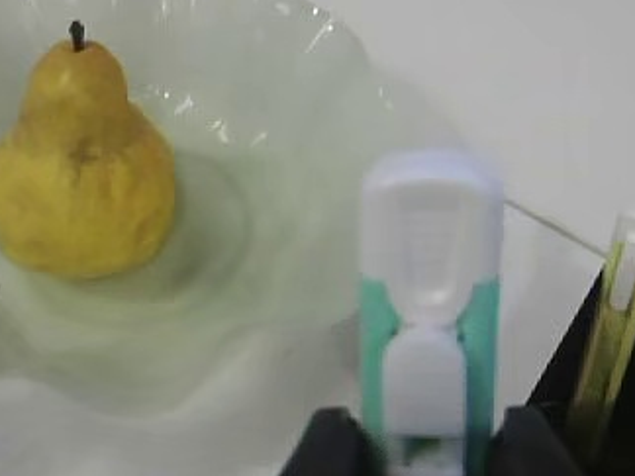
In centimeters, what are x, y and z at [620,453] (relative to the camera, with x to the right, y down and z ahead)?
(10.5, 7.5, 32.6)

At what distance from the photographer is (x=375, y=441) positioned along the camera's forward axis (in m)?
0.109

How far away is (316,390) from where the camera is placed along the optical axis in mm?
370

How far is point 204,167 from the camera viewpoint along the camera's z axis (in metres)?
0.431

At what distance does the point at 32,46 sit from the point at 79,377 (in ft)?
0.498

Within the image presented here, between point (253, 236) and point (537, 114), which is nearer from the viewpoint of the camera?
point (253, 236)

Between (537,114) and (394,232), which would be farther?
(537,114)

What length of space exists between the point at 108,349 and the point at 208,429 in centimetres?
5.1

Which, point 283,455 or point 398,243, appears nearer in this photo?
point 398,243

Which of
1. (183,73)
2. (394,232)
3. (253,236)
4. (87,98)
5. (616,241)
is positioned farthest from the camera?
(183,73)

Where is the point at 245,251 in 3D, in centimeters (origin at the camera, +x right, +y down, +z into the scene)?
(-2.9, 0.6, 40.5)

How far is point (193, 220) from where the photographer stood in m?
0.414

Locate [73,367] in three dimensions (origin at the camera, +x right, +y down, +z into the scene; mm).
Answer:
(-89, 48, 369)

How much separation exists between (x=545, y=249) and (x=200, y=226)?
5.81 inches

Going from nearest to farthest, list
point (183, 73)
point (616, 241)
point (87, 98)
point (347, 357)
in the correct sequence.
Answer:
point (616, 241)
point (87, 98)
point (347, 357)
point (183, 73)

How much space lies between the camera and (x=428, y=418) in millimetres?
106

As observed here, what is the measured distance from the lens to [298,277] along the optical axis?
1.259 ft

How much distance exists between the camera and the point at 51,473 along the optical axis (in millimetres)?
352

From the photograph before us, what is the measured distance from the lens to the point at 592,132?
449 mm

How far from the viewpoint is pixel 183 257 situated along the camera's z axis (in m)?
0.403

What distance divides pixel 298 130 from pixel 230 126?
1.35 inches

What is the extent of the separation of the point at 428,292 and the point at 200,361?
0.899 feet

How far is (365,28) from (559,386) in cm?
26.1
